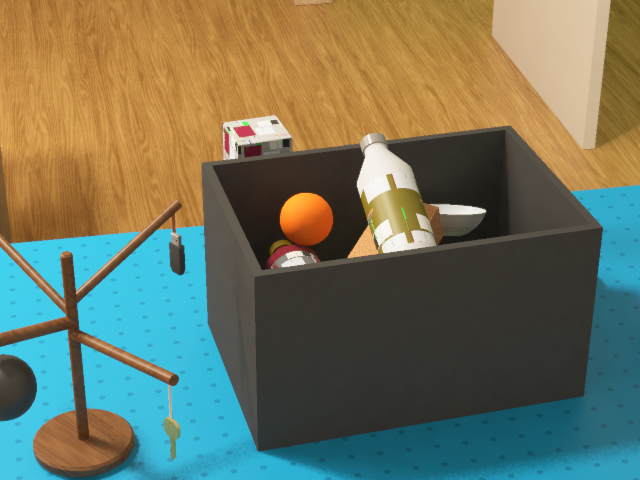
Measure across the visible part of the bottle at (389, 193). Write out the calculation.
Physical span ≈ 6.2 cm
Edge pixels: (362, 203), (416, 185)
Span in the image = √((416 - 362)² + (203 - 185)²) = 57 px
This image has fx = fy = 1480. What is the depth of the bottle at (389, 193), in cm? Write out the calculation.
Distance from the camera = focal length × physical span / span in the image = 1480 × 6.2 / 57 = 161.0 cm
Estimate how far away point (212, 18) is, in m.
4.707
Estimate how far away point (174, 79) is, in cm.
429.0
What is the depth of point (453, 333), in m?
1.580
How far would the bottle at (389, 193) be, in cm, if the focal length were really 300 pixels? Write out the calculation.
Distance from the camera = focal length × physical span / span in the image = 300 × 6.2 / 57 = 32.6 cm
